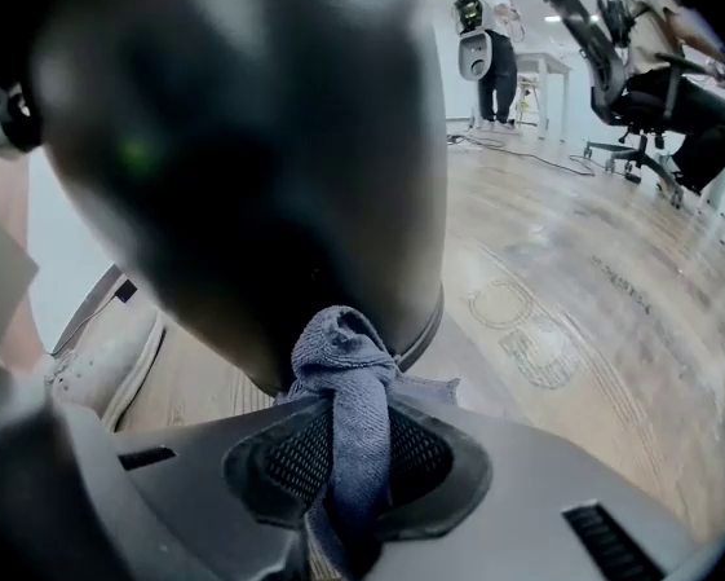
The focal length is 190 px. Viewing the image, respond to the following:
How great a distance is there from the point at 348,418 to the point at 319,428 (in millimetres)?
14

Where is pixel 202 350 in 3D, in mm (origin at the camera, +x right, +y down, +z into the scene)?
(-193, 70, 190)

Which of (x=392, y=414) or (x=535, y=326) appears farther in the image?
(x=535, y=326)

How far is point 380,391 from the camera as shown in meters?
0.084

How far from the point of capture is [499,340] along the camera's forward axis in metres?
0.131

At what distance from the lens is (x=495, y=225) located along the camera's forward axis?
240mm

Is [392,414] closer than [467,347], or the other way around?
[392,414]

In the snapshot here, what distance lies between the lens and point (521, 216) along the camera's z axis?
24.7 cm

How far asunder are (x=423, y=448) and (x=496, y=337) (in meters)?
0.113

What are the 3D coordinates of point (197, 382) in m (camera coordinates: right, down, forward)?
(-0.177, 0.097, 0.159)

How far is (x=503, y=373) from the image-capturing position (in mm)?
114

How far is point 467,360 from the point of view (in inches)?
5.04

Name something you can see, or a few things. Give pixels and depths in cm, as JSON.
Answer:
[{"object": "grey-blue cloth", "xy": [341, 357], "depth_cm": 8.7}]

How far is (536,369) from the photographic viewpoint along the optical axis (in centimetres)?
10.8

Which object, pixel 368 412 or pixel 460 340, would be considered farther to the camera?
pixel 460 340

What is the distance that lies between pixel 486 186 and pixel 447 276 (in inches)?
12.22

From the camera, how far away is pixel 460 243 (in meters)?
0.224

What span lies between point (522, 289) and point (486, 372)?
9.8 centimetres
